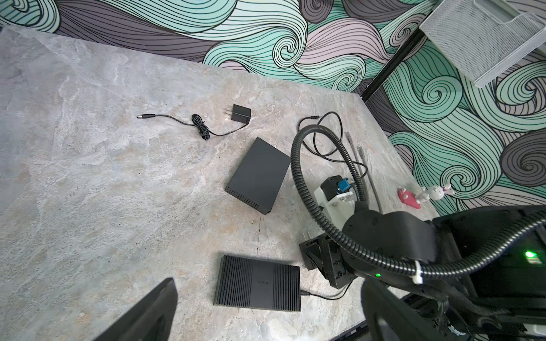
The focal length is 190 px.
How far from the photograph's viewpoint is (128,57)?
0.49 meters

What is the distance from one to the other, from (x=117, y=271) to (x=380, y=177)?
2.299 feet

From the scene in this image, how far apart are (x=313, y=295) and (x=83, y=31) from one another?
2.572ft

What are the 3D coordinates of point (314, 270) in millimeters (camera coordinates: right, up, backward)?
(91, -181, -388)

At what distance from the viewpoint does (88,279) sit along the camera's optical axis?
26.2cm

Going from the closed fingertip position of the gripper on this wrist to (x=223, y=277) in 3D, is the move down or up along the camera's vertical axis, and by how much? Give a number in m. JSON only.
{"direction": "down", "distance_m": 0.098}

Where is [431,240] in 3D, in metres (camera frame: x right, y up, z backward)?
(0.146, -0.054, -0.172)

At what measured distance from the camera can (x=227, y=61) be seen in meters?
0.64

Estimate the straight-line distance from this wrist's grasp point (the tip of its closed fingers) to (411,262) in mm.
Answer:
132

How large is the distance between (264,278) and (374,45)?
87.5 centimetres

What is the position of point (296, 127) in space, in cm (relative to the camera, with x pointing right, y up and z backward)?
(8.5, 13.9, -60.1)

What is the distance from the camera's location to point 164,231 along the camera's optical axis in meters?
0.33

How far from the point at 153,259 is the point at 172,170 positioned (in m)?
0.16

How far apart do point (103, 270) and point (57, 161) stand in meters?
0.20

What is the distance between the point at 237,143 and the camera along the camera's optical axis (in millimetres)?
481

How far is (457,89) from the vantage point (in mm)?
654

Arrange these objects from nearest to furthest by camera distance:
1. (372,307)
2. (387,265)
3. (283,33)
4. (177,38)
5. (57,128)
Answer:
(372,307), (387,265), (57,128), (177,38), (283,33)

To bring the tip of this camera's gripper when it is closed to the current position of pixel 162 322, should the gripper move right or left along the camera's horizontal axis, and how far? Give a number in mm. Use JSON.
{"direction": "left", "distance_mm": 44}

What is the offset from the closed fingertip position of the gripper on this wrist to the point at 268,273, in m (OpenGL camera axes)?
(0.000, -0.106, -0.233)

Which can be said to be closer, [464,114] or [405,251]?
[405,251]

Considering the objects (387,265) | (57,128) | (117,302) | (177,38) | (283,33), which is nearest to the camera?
(387,265)

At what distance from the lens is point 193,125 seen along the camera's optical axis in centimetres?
45.8

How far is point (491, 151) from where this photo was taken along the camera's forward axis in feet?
1.94

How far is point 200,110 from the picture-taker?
0.49 meters

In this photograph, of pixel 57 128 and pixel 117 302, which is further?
pixel 57 128

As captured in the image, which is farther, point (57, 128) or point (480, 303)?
point (57, 128)

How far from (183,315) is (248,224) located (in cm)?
16.7
